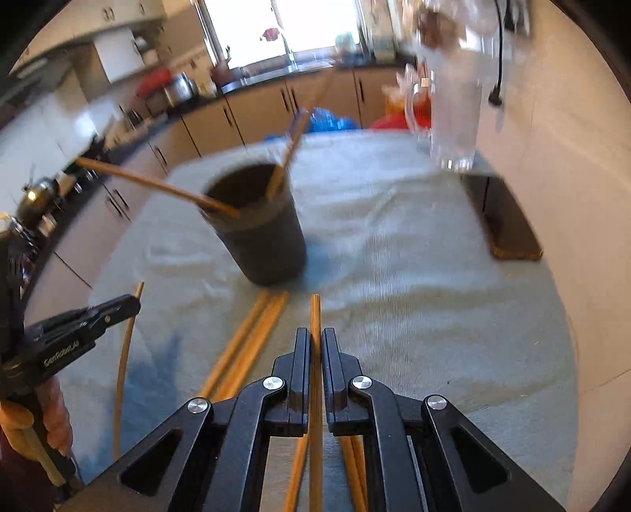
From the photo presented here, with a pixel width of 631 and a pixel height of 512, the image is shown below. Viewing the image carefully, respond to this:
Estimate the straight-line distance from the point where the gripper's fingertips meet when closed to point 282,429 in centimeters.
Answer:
6.7

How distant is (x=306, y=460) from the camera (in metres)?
0.141

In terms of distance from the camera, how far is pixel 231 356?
202mm

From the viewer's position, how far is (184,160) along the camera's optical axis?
4.173 ft

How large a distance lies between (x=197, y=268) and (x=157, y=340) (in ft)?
0.337

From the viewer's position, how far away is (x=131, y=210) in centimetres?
92.7

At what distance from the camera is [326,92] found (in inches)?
40.53

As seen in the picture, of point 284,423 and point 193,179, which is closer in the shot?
point 284,423

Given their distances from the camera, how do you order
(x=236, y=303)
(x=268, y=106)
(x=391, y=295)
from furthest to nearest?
(x=268, y=106), (x=236, y=303), (x=391, y=295)

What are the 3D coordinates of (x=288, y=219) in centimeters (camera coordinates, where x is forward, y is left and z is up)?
(20.0, 1.9, 4.4)

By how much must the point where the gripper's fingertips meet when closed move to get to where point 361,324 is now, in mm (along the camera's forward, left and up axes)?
(71, -42, -8)

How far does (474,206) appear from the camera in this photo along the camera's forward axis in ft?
0.833

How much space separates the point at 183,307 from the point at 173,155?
4.496 feet

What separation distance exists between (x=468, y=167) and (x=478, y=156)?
6.4 cm

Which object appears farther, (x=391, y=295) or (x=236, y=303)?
(x=236, y=303)

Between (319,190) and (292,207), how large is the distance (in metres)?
0.136

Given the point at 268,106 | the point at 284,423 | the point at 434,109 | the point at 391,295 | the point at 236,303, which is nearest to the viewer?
the point at 284,423

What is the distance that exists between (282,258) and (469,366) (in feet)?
0.623

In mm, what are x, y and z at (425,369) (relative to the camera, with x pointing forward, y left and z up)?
(165, -90, -77)

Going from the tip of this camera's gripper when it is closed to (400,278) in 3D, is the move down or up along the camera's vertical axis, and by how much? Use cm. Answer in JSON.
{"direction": "up", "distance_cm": 3.0}

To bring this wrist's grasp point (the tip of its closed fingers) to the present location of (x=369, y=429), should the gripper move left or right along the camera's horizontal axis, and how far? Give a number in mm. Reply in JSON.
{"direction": "right", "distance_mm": 17}

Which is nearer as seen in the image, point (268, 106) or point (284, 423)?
point (284, 423)

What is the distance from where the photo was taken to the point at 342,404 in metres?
0.072

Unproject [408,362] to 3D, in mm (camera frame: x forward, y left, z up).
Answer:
(172, -77, -72)

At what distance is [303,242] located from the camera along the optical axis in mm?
246

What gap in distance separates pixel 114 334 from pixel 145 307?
69mm

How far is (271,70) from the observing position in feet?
4.209
